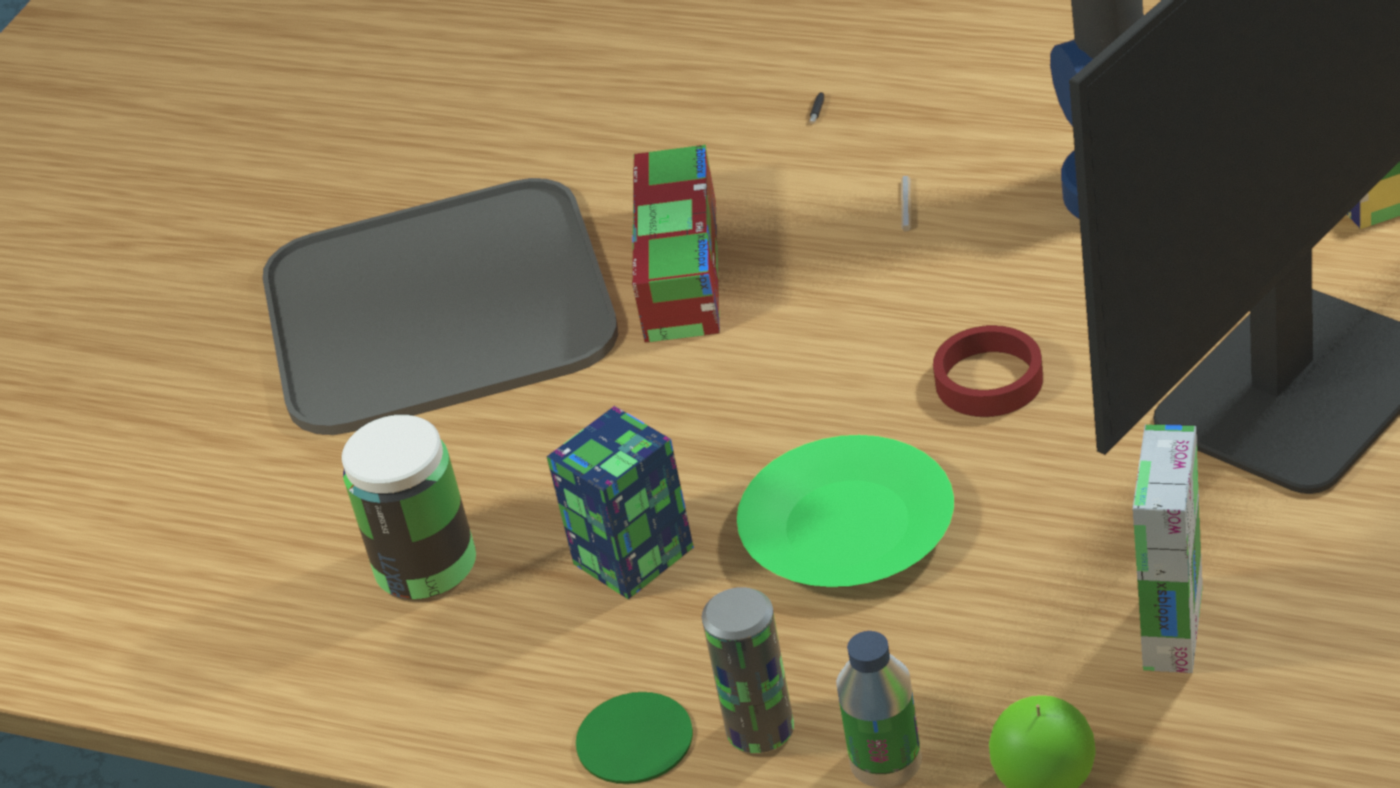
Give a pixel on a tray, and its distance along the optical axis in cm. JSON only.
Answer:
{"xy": [436, 306], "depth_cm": 256.4}

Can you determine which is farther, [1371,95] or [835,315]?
[835,315]

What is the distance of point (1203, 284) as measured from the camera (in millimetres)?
2093

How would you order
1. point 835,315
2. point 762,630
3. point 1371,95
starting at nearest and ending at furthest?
point 762,630
point 1371,95
point 835,315

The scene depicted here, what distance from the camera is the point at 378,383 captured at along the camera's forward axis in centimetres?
249.1

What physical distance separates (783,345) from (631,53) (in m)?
0.517

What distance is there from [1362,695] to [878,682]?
1.210 ft

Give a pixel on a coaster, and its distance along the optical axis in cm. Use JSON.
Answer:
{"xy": [634, 737], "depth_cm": 211.8}

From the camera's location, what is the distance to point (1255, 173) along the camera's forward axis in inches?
82.41

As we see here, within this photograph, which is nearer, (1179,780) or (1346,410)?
(1179,780)

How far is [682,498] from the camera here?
2234 millimetres

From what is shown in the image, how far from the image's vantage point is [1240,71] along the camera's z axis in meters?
2.017

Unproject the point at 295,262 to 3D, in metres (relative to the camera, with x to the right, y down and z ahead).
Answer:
(-0.389, -0.127, 2.649)

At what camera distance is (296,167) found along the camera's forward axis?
277.5 cm

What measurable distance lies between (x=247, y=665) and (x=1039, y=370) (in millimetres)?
708

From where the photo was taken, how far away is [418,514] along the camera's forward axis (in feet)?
7.249

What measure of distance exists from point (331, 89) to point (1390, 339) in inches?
45.13

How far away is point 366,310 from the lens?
2575 millimetres

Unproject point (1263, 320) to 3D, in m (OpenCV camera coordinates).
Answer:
(0.460, -0.060, 2.246)
